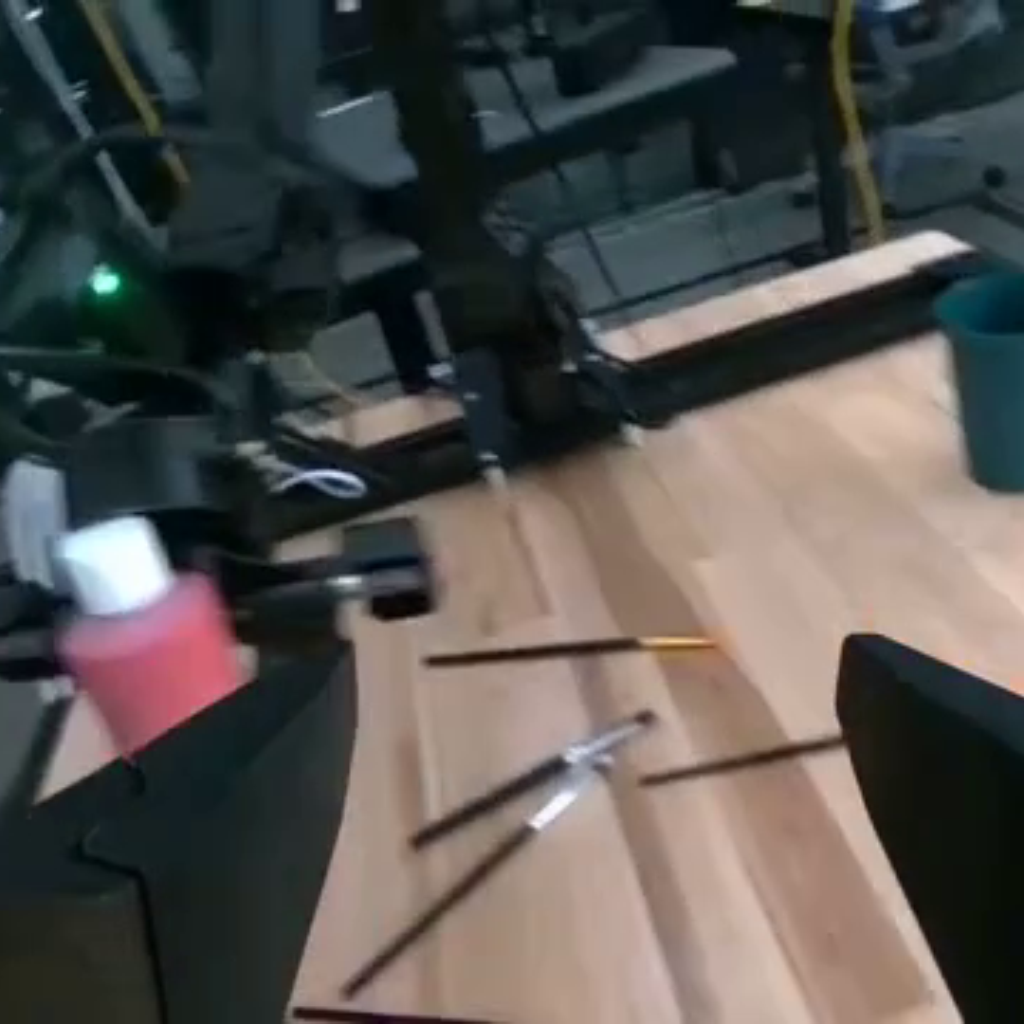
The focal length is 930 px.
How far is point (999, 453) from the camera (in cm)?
51.6
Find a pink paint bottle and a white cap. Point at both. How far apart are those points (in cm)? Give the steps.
Pink paint bottle: pixel (146, 641), depth ~ 29.4 cm
White cap: pixel (115, 556), depth ~ 29.2 cm
Difference in the image plane ~ 2.9 cm
Depth difference = 29.4 - 29.2 = 0.2 cm
Straight-line distance = sqrt(difference in the image plane**2 + depth difference**2) = sqrt(2.9**2 + 0.2**2) = 2.9 cm
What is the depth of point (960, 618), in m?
0.463
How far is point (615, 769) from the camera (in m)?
0.442
